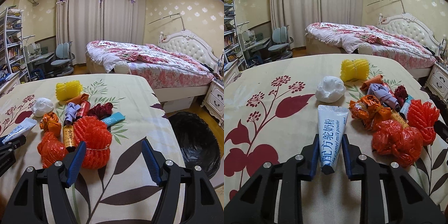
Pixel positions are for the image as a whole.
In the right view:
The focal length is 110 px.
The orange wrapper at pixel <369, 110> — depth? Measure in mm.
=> about 145 millimetres
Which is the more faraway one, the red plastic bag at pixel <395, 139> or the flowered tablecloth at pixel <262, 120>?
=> the flowered tablecloth
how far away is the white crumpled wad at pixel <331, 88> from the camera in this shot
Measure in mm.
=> about 174 millimetres
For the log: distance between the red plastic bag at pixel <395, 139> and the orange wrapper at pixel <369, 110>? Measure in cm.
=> about 5.5 centimetres
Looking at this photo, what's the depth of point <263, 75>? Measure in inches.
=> about 10.8 inches
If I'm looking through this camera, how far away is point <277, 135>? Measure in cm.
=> about 14.5 centimetres
